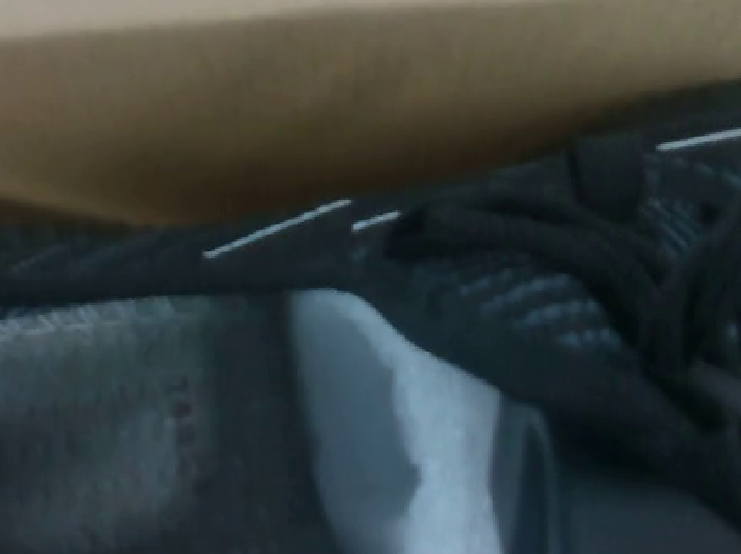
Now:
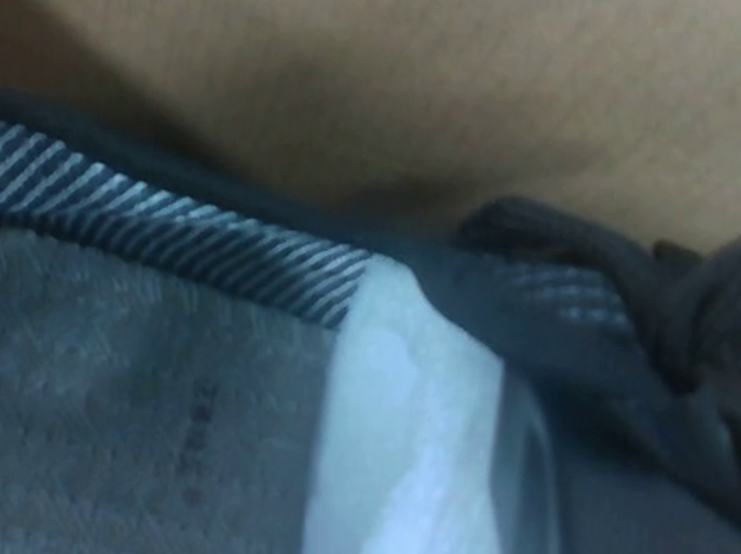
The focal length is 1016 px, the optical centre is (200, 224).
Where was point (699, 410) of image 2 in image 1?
on the gripper
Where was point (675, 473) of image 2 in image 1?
on the gripper
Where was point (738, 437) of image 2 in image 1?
on the gripper
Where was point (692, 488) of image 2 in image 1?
on the gripper
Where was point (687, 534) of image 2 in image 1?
on the gripper
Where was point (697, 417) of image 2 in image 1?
on the gripper
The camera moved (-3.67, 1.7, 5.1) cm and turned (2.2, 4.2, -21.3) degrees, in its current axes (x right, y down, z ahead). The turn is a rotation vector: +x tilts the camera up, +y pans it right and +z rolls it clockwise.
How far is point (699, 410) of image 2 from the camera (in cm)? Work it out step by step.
Match in image 1: it moves with the camera, so can't triangulate
Depth ≈ 9.8 cm
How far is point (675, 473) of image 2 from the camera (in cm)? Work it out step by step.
Match in image 1: it moves with the camera, so can't triangulate
Depth ≈ 8.7 cm
